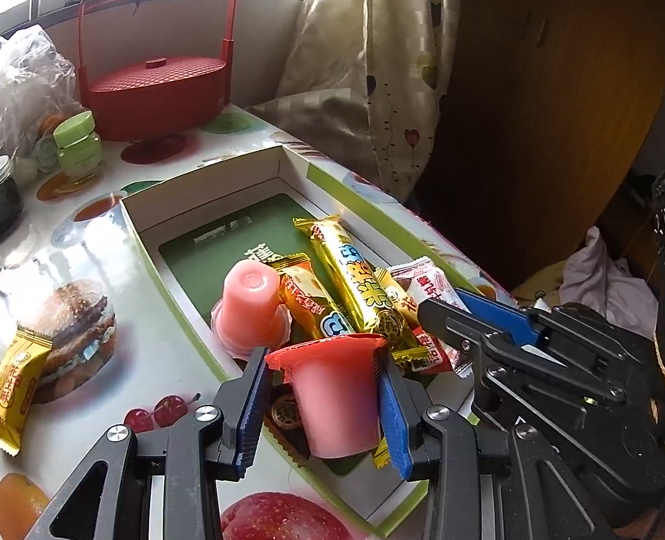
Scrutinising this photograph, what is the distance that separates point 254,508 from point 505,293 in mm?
250

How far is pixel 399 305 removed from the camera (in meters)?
0.163

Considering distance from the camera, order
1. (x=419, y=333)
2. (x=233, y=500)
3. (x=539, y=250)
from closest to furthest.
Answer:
(x=233, y=500)
(x=419, y=333)
(x=539, y=250)

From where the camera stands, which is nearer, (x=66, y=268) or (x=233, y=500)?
(x=233, y=500)

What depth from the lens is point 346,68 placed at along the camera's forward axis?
23.00 inches

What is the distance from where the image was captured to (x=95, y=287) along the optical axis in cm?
16.1

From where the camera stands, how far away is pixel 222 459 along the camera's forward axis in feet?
0.202

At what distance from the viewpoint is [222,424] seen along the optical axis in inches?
2.79

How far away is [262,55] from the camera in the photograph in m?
0.546

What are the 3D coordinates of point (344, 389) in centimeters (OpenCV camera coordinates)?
(0.4, 3.9, 9.4)

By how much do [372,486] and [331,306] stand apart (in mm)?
99

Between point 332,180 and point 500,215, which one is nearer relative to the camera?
point 332,180

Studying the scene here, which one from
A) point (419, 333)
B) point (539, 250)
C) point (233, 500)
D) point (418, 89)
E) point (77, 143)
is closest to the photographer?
point (233, 500)

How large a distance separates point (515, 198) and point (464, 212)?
0.178 meters

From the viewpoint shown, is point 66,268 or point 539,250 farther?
point 539,250

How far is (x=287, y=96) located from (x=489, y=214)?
2.166 feet

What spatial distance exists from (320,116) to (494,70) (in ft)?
1.613

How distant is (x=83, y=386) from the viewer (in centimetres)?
11.9

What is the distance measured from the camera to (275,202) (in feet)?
0.814

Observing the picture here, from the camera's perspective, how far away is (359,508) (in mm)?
114

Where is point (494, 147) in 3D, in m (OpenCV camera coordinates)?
(0.459, -0.347, 0.719)

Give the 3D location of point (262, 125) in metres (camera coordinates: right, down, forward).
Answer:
(-0.090, -0.193, 0.364)

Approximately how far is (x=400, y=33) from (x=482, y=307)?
0.599 m
